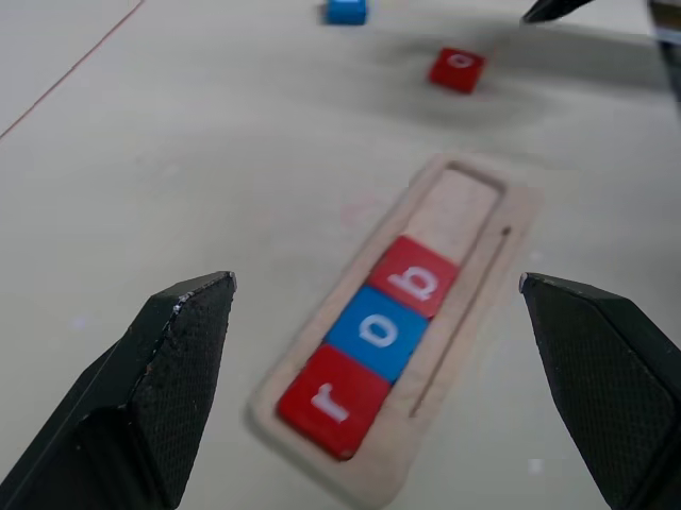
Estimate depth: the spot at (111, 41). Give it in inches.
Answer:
Depth: 10.8 in.
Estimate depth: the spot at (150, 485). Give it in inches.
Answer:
Depth: 2.5 in.
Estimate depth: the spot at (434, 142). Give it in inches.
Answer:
Depth: 9.3 in.
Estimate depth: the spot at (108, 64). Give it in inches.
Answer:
Depth: 10.3 in.
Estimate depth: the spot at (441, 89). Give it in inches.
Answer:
Depth: 10.4 in.
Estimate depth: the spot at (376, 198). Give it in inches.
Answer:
Depth: 8.4 in.
